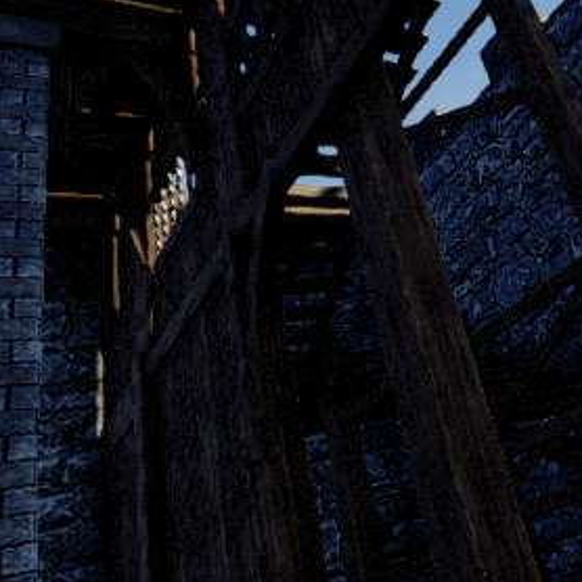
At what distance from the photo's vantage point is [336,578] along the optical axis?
33.9 ft

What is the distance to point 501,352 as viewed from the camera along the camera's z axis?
8.97 metres

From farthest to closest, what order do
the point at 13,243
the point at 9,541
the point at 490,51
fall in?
the point at 490,51 → the point at 13,243 → the point at 9,541

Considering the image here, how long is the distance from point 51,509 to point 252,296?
5.80 metres

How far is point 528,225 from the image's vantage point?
833 cm

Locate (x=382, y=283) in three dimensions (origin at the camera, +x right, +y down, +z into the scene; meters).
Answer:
(0.50, -0.06, 3.60)

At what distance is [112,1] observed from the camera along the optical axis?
6604 mm

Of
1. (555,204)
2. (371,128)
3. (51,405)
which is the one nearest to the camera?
(371,128)

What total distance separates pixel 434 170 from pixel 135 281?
4.66m

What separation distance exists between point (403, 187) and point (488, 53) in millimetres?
8796

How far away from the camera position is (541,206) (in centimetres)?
809

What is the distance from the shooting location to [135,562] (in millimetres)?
8122

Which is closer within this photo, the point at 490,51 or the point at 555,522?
the point at 555,522

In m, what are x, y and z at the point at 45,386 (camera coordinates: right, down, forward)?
(-3.05, 1.08, 10.09)

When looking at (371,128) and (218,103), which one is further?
(218,103)

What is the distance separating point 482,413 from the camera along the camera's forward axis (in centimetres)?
324

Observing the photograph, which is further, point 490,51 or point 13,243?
point 490,51

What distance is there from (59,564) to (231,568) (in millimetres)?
4662

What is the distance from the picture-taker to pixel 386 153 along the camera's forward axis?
3.74m

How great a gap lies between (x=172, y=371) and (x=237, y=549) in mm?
2144

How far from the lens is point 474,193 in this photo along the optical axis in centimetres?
937

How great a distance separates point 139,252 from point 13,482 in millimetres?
3497

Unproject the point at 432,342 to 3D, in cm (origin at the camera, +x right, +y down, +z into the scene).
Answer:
(70, 23, 331)
